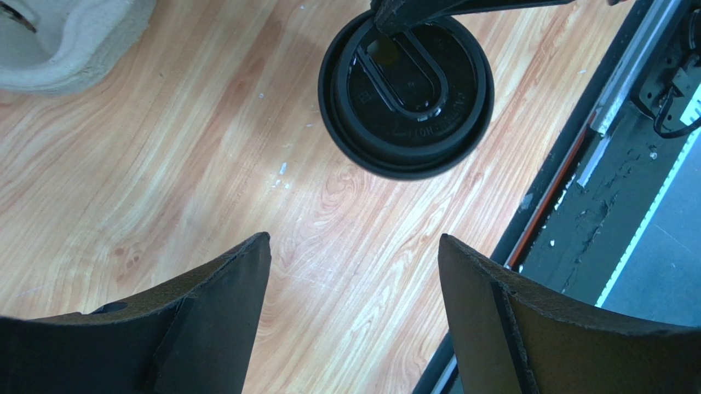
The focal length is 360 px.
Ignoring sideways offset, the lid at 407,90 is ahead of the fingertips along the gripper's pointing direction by 0.069 m.
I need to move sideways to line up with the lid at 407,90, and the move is 0.025 m right.
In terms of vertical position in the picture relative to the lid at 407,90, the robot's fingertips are further down.
